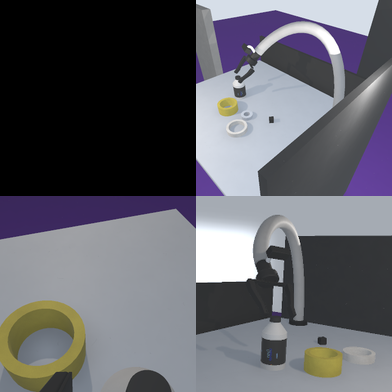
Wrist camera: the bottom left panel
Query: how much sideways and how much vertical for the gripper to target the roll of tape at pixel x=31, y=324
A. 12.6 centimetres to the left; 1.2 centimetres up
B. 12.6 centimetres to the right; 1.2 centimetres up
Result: A
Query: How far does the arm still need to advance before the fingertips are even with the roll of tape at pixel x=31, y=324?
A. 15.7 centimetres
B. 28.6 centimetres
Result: A
